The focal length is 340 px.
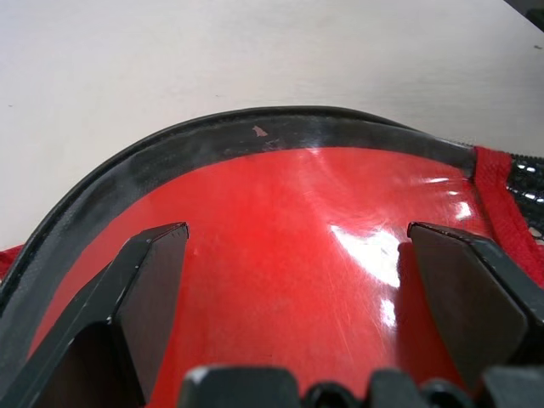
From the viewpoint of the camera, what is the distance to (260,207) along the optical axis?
0.418ft

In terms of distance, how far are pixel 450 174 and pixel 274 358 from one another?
92 mm

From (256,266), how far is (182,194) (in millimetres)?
46

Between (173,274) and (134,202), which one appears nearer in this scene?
(173,274)

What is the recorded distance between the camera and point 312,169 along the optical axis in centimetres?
13.7

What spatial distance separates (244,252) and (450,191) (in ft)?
0.254

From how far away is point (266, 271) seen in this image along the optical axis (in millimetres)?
110

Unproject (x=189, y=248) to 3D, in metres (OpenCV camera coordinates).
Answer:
(-0.028, 0.015, 0.117)

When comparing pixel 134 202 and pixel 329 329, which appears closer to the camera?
pixel 329 329

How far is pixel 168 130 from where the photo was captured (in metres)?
0.147

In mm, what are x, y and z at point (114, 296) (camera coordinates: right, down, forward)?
(-29, 17, 62)

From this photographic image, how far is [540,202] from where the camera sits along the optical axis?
0.111 meters

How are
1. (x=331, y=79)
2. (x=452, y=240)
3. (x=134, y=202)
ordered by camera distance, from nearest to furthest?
(x=452, y=240) → (x=134, y=202) → (x=331, y=79)

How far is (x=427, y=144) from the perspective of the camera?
0.132 meters

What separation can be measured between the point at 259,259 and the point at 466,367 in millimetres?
64

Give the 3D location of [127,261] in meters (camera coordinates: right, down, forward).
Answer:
(-0.030, 0.012, 0.070)

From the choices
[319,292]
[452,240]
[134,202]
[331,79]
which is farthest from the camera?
[331,79]

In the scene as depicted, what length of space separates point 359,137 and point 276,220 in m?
0.051

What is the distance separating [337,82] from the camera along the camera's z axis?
0.709 ft

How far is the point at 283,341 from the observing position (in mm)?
96

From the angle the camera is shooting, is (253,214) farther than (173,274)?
Yes

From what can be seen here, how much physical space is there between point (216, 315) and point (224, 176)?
60mm

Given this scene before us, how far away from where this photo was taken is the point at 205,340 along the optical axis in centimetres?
9.6
